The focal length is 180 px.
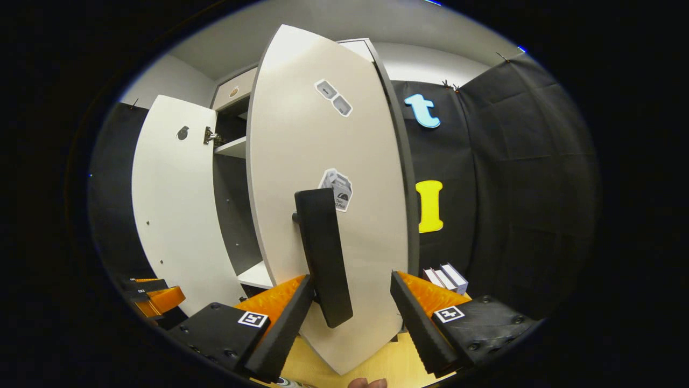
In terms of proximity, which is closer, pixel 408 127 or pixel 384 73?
pixel 384 73

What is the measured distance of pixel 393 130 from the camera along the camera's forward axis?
281mm

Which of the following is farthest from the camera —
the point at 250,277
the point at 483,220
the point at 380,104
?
the point at 483,220

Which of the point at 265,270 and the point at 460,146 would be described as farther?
the point at 460,146

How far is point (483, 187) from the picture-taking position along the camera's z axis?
0.732m

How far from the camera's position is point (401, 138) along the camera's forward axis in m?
0.279

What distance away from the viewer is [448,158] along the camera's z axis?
2.617 ft

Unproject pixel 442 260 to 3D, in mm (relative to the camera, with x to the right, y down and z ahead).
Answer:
(571, 413, 842)

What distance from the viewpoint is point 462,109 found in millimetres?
757

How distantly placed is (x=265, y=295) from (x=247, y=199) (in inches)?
21.58

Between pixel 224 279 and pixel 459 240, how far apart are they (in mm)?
1115

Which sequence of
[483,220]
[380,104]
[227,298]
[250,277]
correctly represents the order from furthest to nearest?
1. [483,220]
2. [250,277]
3. [227,298]
4. [380,104]

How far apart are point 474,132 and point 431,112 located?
28.8 centimetres

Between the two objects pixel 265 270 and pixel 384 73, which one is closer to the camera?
pixel 384 73

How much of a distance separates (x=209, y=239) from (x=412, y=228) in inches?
19.01

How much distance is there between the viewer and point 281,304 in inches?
3.44

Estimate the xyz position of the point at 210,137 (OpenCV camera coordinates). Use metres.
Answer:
(-0.386, -0.198, 0.348)

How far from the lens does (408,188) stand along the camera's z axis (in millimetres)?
285

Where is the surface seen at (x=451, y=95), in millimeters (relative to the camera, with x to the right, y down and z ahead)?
(690, -755, 766)

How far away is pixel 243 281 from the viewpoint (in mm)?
398

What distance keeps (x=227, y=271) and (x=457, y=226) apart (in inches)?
42.19

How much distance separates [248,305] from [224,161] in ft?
1.722

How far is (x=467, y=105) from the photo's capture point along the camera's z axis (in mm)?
714
